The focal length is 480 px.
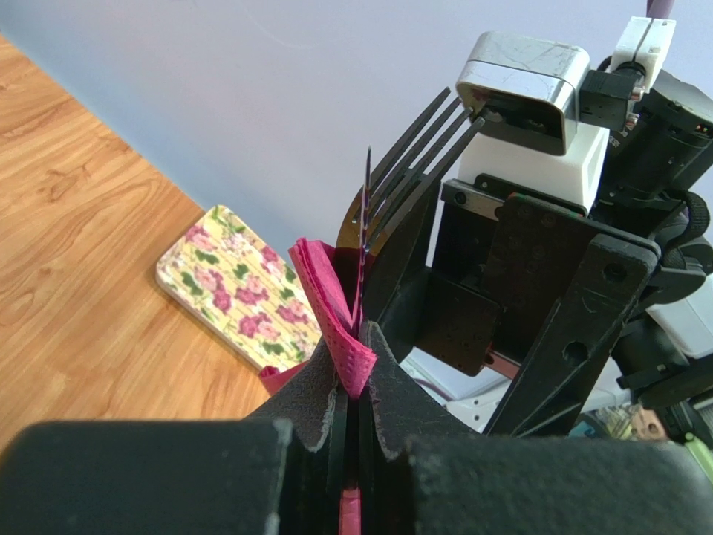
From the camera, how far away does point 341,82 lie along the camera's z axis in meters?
0.66

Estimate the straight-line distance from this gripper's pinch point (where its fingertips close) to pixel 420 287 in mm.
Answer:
86

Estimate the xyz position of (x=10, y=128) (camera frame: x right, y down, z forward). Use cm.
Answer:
(-38.2, -15.4, 52.9)

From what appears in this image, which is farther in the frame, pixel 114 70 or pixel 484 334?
pixel 114 70

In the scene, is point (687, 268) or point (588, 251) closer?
point (588, 251)

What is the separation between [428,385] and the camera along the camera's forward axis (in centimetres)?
88.0

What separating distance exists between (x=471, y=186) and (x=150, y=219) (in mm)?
506

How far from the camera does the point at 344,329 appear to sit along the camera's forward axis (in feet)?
0.35

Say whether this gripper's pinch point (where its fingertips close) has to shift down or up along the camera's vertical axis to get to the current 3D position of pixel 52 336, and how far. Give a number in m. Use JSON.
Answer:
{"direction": "down", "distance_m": 0.042}

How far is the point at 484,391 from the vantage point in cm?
83.3

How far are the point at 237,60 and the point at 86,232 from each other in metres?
0.31

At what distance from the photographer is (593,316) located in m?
0.18

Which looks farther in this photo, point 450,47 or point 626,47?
point 450,47

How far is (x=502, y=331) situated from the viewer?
0.740 ft

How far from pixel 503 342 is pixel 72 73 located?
0.71 meters

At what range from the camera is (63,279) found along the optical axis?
471mm

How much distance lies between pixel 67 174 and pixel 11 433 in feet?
1.01

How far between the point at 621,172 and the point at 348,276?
0.586ft

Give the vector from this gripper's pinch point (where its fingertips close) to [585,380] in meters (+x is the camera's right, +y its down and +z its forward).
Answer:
(0.088, 0.023, 0.032)

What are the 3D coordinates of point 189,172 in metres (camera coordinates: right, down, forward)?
(-0.256, -0.145, 0.739)

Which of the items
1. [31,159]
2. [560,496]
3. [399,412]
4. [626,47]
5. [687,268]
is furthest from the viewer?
[31,159]

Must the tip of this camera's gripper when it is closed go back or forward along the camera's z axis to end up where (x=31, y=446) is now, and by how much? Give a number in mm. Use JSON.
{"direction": "back", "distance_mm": 117}

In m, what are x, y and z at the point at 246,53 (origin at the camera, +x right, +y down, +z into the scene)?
(-0.149, -0.289, 0.652)

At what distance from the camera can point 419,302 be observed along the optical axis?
23.7cm

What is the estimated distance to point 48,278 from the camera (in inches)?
18.15

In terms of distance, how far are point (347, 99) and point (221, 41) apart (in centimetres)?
18.4

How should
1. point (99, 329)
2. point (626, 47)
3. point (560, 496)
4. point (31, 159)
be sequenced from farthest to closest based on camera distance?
point (31, 159) → point (99, 329) → point (626, 47) → point (560, 496)
